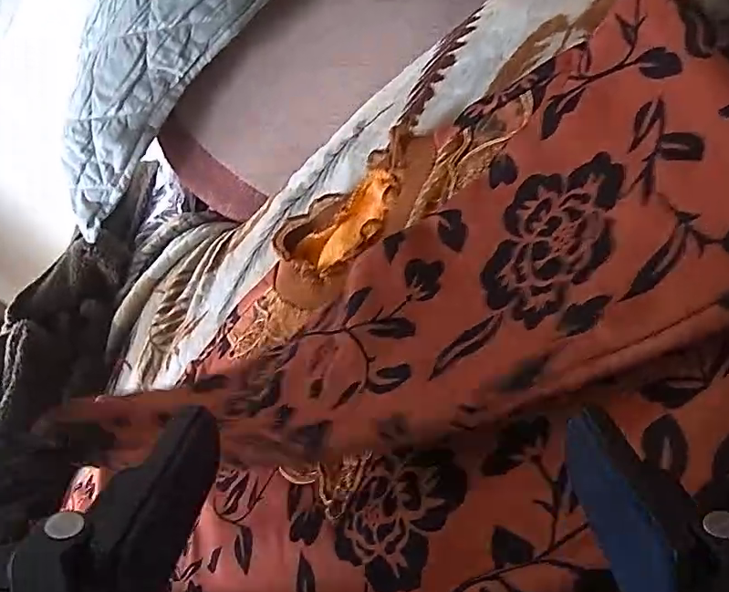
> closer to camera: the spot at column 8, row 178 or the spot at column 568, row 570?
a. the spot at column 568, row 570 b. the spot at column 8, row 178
a
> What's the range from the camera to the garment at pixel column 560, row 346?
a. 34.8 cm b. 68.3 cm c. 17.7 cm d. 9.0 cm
c
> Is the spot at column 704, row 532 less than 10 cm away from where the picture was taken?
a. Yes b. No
a
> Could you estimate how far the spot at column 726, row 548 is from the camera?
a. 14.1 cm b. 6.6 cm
b
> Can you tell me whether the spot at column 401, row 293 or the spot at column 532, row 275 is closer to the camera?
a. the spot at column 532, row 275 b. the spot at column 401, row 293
a
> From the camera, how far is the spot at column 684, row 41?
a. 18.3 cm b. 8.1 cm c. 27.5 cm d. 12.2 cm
a
